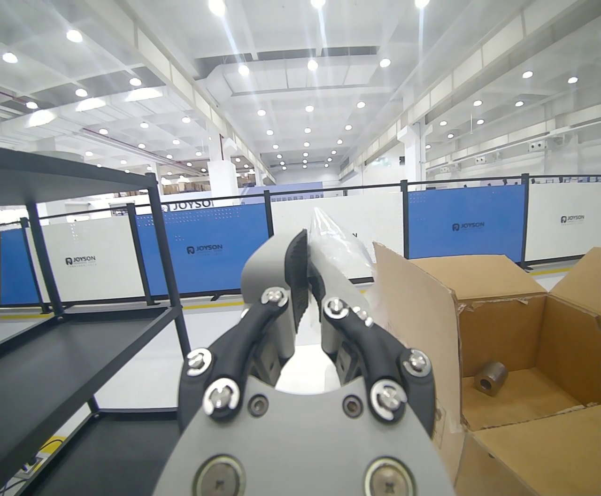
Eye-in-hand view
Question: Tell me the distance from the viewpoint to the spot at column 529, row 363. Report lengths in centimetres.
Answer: 39.6 cm

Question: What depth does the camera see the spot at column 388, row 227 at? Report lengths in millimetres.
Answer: 2444 mm

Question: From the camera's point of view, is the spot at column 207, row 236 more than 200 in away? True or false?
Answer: false

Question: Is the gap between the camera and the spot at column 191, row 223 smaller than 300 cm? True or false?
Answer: true

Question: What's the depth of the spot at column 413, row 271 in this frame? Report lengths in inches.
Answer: 8.7 in

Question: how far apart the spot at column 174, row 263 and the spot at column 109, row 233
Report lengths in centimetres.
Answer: 77.6 cm

